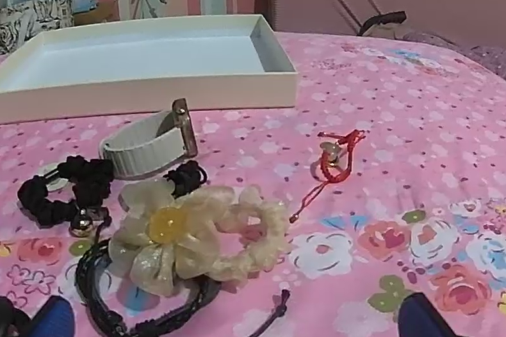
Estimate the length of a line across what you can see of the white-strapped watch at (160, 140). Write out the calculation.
Physical span ~ 6.1 cm
Opposite edges: (113, 165), (191, 125)
Span in the image = sqrt((191 - 113)**2 + (165 - 125)**2) = 88 px
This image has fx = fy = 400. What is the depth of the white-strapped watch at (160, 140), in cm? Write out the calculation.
Depth = focal length * physical span / span in the image = 400 * 6.1 / 88 = 27.7 cm
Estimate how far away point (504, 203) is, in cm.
23.8
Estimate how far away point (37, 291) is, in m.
0.18
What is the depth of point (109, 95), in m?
0.34
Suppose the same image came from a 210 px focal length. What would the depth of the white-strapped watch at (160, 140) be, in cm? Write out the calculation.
Depth = focal length * physical span / span in the image = 210 * 6.1 / 88 = 14.6 cm
